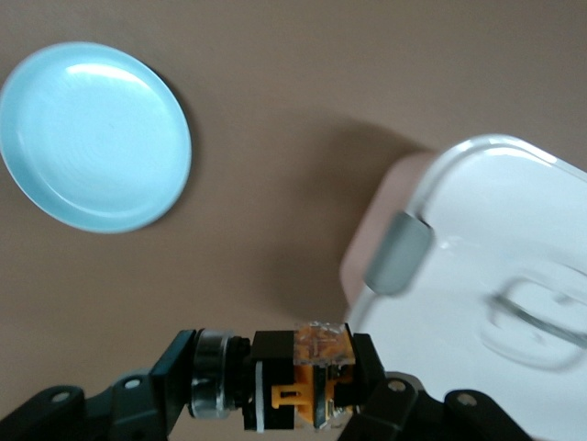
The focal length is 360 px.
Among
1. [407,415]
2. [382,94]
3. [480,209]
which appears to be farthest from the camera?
[382,94]

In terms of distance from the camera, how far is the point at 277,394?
4.87 inches

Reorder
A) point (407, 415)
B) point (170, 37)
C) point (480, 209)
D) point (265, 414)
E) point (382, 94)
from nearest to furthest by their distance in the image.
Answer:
point (407, 415) < point (265, 414) < point (480, 209) < point (170, 37) < point (382, 94)

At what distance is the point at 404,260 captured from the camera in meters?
0.28

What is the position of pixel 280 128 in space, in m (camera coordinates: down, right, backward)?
(-0.105, -0.018, -0.388)

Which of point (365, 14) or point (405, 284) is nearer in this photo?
point (405, 284)

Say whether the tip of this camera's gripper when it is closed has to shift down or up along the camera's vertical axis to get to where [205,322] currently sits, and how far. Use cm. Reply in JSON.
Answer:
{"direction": "down", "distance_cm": 6.0}

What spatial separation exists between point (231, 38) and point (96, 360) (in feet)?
1.36

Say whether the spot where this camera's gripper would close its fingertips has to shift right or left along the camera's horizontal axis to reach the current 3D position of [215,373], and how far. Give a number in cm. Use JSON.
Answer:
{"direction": "left", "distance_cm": 1.9}

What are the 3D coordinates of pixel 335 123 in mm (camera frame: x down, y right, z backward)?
(-112, 43, -393)

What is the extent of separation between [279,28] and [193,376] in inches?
13.57

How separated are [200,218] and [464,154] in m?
0.28

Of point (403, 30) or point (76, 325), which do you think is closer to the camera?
point (403, 30)

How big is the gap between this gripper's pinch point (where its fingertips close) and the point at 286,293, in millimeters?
282

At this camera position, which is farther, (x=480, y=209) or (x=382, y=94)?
(x=382, y=94)

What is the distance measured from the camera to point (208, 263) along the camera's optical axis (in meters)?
0.42

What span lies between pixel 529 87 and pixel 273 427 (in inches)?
17.83

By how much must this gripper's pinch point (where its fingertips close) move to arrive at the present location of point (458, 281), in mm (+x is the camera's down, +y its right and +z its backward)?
(-16, 142, -124)

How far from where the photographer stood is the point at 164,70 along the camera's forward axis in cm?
36.0

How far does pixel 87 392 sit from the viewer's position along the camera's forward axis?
45.6 cm

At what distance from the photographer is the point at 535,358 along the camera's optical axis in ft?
1.06

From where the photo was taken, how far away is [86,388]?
454mm

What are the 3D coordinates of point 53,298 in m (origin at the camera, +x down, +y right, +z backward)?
(0.087, -0.287, -0.416)

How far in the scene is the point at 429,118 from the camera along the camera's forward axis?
1.319 ft

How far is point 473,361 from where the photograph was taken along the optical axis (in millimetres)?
314

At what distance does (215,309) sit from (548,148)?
45.2cm

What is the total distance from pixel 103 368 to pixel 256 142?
0.34 meters
